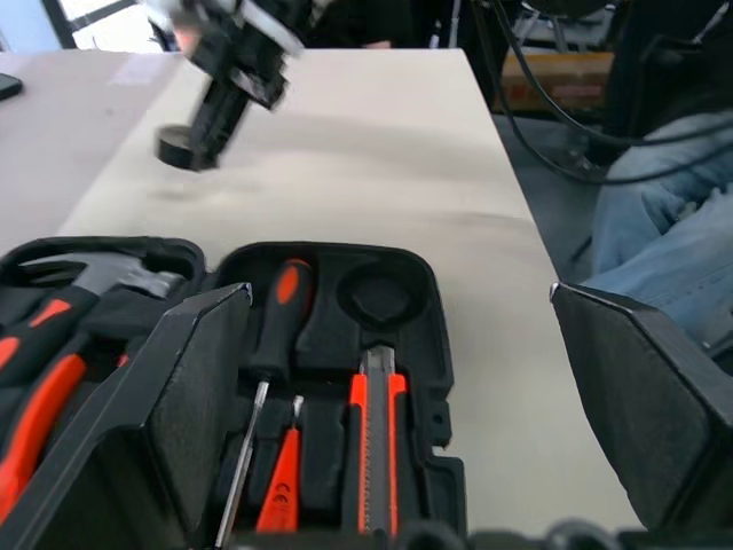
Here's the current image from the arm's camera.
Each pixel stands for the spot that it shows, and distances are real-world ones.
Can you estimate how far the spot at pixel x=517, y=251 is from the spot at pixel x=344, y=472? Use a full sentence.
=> The distance of the spot at pixel x=344, y=472 from the spot at pixel x=517, y=251 is about 21 cm.
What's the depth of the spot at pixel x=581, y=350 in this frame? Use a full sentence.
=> The spot at pixel x=581, y=350 is at a depth of 9 cm.
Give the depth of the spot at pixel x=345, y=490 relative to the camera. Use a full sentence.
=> The range from the camera to the spot at pixel x=345, y=490 is 20 cm.
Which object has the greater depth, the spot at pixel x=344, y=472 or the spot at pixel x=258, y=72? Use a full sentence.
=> Looking at the spot at pixel x=344, y=472 and the spot at pixel x=258, y=72, the one further back is the spot at pixel x=258, y=72.
